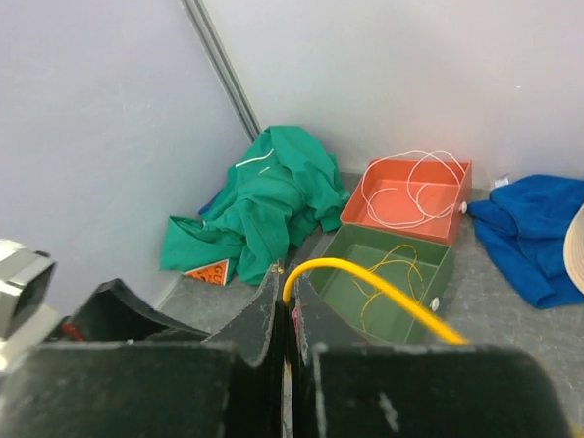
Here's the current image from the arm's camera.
What is the depth value of the spot at pixel 540,61 (inches)?
Answer: 21.5
Depth to the spot at pixel 361,29, please. Use inches.
Answer: 25.9
What depth does the camera see the spot at pixel 313,255 at (inches)?
Answer: 29.7
How far is the spot at pixel 323,326 from me, looking through this camera (inches)?
Answer: 3.4
Which one is farther, camera-wise: the spot at pixel 510,274 or the spot at pixel 139,52?
Answer: spot at pixel 139,52
Checking: how far is the spot at pixel 81,143 from my camera right now (inches)?
Answer: 27.4
